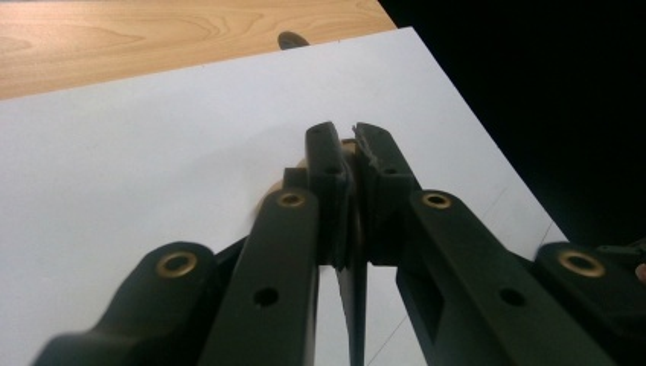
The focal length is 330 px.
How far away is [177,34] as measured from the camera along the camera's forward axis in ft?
1.08

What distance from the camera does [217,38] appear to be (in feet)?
1.16

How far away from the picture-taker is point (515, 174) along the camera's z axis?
0.53 m

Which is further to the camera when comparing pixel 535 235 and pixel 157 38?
pixel 535 235

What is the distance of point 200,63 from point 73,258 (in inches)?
8.34

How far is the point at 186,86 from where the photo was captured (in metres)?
0.29

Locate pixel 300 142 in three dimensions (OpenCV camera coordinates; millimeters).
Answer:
(-22, -40, 327)

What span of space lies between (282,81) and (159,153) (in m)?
0.15

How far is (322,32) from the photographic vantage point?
1.485 ft

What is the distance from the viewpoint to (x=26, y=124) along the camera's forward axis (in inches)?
8.43

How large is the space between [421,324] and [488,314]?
2.8cm

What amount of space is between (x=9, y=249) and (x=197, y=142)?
13.3 cm

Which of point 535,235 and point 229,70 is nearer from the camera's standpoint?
point 229,70

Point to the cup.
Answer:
(262, 202)

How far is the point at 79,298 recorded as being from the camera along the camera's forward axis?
0.629 feet

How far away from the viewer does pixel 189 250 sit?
6.6 cm

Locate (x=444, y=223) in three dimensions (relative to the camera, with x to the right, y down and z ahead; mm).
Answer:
(27, 9, 73)

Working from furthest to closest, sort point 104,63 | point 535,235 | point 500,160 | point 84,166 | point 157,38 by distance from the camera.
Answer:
point 500,160 → point 535,235 → point 157,38 → point 104,63 → point 84,166
